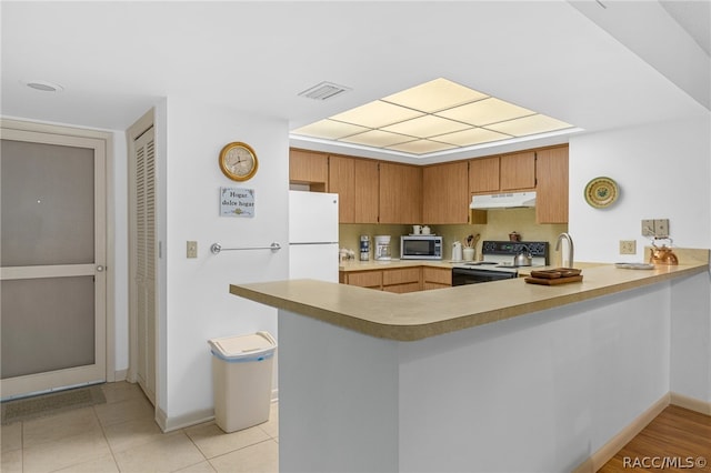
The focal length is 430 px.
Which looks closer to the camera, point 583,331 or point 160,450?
point 583,331

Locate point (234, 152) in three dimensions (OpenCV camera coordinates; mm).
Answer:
(-828, -576, 2961)

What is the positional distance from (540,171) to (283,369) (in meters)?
3.57

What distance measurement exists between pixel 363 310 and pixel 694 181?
290 centimetres

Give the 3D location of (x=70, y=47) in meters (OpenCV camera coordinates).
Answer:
(-1.29, -0.86, 1.95)

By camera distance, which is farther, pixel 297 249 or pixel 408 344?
pixel 297 249

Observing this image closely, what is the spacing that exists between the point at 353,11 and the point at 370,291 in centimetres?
104

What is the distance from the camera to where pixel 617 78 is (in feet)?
7.23

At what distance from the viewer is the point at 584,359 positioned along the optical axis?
189 cm

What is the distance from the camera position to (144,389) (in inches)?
130

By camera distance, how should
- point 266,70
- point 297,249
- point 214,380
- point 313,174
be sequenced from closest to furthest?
point 266,70, point 214,380, point 297,249, point 313,174

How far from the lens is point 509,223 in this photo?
501cm

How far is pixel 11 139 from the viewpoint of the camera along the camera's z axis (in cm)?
321

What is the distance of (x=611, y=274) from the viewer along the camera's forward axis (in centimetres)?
225

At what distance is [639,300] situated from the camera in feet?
7.90

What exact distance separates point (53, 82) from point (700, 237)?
13.6 feet

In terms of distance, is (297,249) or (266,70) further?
(297,249)

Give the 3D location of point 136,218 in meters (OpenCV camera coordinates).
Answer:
(-1.75, -0.15, 3.44)

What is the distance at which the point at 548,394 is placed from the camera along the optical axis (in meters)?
1.68

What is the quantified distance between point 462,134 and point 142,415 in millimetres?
3577

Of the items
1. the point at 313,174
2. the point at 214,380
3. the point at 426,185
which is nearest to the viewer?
the point at 214,380

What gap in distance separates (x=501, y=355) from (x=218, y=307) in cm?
205

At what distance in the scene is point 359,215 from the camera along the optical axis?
491 cm
